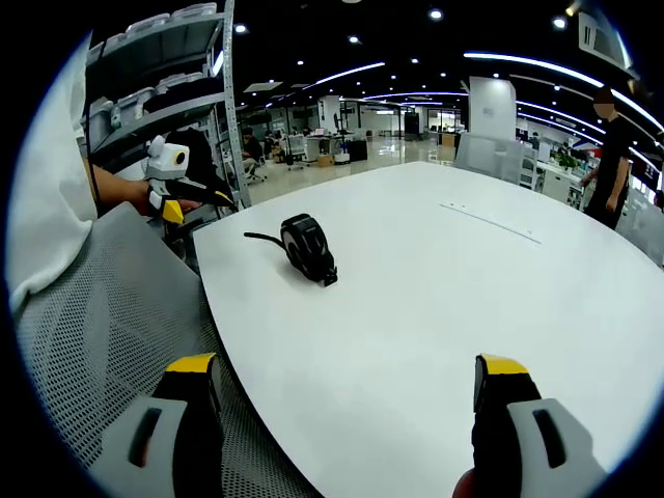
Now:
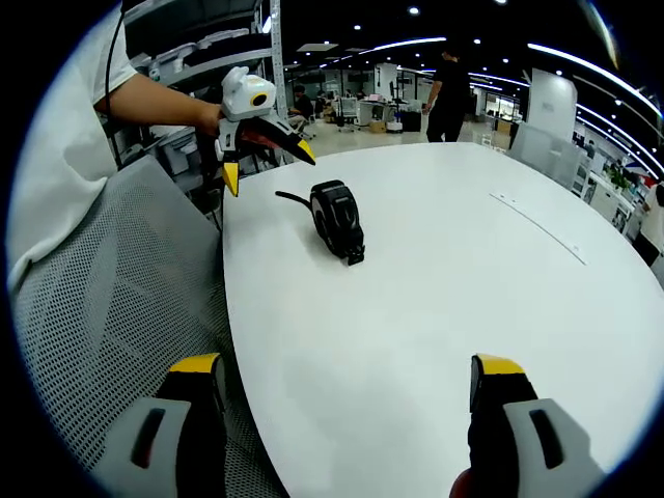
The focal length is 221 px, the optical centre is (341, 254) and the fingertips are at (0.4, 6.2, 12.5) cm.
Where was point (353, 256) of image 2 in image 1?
[327, 277]
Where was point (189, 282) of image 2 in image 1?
[178, 322]
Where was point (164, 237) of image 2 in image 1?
[148, 281]
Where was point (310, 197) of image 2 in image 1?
[281, 232]
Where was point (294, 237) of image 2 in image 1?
[268, 268]
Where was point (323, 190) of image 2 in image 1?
[293, 223]
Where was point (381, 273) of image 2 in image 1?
[356, 291]
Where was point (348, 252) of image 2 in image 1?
[322, 275]
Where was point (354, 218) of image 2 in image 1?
[323, 244]
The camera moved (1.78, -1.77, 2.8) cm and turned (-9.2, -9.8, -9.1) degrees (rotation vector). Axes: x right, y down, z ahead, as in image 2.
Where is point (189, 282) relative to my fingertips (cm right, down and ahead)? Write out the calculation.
Match in image 1: (178, 322)
Lens distortion: too large to triangulate
Depth by eye ≈ 22.9 cm
Right of the camera ≈ -19.2 cm
Down from the camera ≈ 3.5 cm
From the fingertips = (right, down, depth) − fingertips = (-19.2, 3.5, 22.9) − (0.4, 6.2, 12.5) = (-19.6, -2.7, 10.4) cm
Would closing now pinch that exact spot? no
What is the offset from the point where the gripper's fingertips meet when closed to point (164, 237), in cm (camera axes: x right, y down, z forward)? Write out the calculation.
Match in image 1: (148, 281)
Lens distortion: too large to triangulate
Depth by eye ≈ 21.1 cm
Right of the camera ≈ -22.3 cm
Down from the camera ≈ -2.2 cm
From the fingertips = (right, down, depth) − fingertips = (-22.3, -2.2, 21.1) − (0.4, 6.2, 12.5) = (-22.7, -8.4, 8.6) cm
Would closing now pinch that exact spot? no
